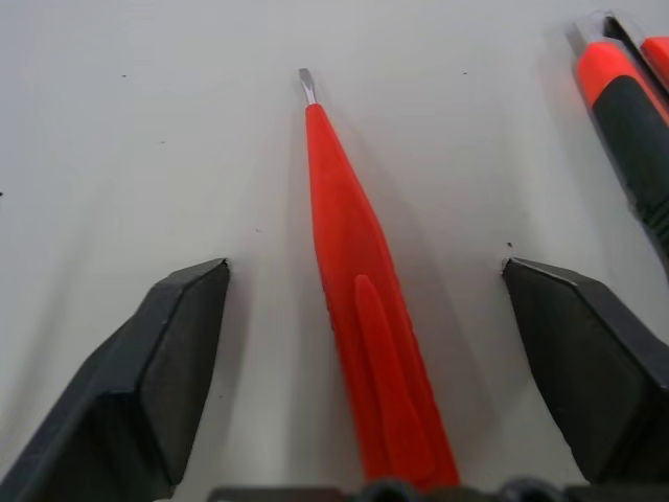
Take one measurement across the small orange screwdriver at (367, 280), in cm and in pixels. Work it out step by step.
Real span ≈ 1.7 cm
Endpoints: (324, 291), (395, 274)
Span in pixels = √((395 − 324)² + (291 − 274)²) = 73 px
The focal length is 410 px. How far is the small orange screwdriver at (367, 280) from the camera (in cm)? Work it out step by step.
Depth = focal length × real span / span in pixels = 410 × 1.7 / 73 = 9.5 cm
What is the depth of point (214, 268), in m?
0.092
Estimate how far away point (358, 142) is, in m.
0.117
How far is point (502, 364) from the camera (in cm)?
9.0
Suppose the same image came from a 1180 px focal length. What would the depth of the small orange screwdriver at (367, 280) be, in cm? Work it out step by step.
Depth = focal length × real span / span in pixels = 1180 × 1.7 / 73 = 27.5 cm
